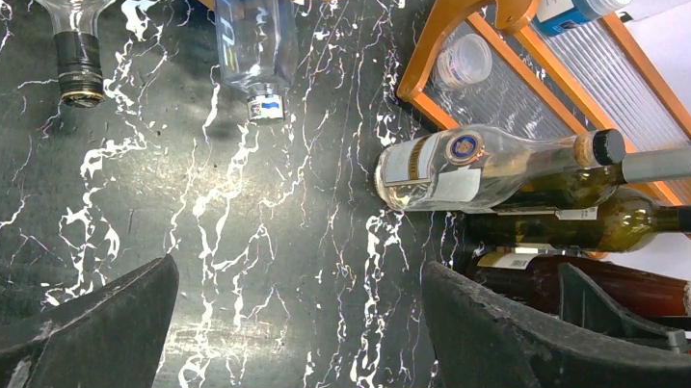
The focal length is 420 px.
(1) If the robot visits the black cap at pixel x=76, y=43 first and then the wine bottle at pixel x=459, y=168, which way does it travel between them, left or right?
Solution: right
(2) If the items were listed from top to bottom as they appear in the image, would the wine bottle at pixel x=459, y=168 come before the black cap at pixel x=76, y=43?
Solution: no
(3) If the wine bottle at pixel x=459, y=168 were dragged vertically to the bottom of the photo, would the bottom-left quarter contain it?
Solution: no
